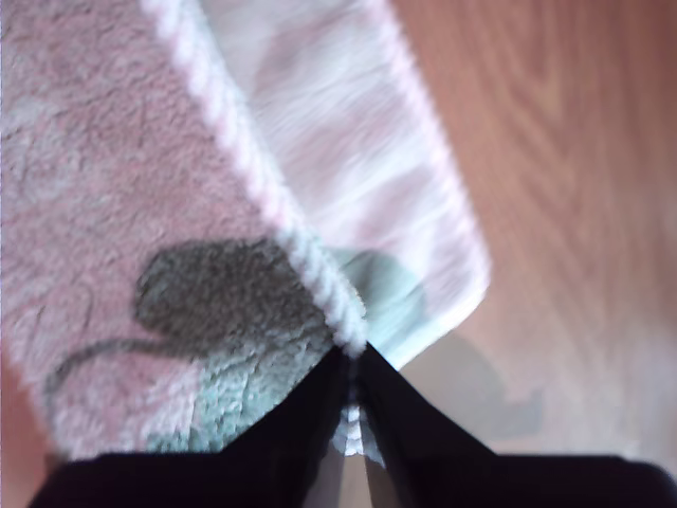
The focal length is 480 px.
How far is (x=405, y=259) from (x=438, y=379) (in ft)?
0.174

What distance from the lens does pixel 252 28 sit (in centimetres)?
15.6

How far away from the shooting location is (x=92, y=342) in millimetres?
151

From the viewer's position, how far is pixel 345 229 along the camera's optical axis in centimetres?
17.9

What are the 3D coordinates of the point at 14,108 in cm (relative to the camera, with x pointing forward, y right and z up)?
(13.4, -9.3, 4.2)

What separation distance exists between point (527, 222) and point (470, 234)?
0.030m

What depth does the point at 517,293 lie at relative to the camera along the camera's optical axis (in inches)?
8.35

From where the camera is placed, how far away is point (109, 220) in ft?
0.486

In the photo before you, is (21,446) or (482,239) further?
(482,239)

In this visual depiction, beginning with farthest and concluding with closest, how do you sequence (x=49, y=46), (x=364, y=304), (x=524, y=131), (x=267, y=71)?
(x=524, y=131), (x=364, y=304), (x=267, y=71), (x=49, y=46)

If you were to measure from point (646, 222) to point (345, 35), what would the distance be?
17.6 centimetres

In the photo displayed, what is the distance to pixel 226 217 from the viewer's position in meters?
0.155

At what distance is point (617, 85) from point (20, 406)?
272 millimetres

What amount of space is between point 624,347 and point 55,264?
24.7cm

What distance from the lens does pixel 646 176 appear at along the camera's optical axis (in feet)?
0.775

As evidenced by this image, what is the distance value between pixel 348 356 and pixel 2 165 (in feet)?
0.365

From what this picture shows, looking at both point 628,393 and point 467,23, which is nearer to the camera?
point 467,23

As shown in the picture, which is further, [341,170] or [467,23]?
[467,23]

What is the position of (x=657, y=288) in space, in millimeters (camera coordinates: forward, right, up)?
(243, 158, -16)

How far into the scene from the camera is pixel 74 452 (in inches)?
5.93

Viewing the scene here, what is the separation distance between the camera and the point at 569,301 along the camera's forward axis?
0.732ft

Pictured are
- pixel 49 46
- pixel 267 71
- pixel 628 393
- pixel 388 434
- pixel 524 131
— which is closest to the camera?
pixel 388 434

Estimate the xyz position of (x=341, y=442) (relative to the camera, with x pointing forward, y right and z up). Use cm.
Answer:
(11.2, -0.1, -4.4)
